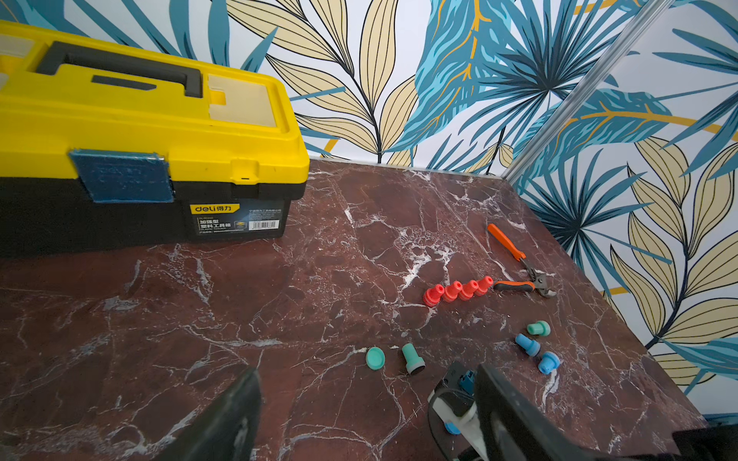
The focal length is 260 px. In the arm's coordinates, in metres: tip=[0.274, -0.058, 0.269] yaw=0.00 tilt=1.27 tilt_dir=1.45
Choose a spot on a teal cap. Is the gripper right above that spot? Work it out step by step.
Teal cap: at (375, 356)
Going straight down, the gripper lands at: (277, 458)
Gap right in the image ≈ 0.107 m
Gap up in the image ≈ 0.106 m
Image right, in the arm's axes = (cos(yaw), sin(yaw)) = (cos(0.00), sin(0.00)) = (1.000, 0.000)
Image up, in the arm's axes = (-sin(yaw), cos(yaw)) = (0.000, 1.000)
Move = gap right * image right + gap up * image up = 0.107 * (1.000, 0.000) + 0.106 * (0.000, 1.000) = (0.107, 0.106) m
Target = tip + move = (0.274, -0.058) + (0.107, 0.106) = (0.381, 0.048) m
Distance to move = sqrt(0.107^2 + 0.106^2) = 0.151 m
Lined up (within 0.02 m)? 0.151 >= 0.02, so no
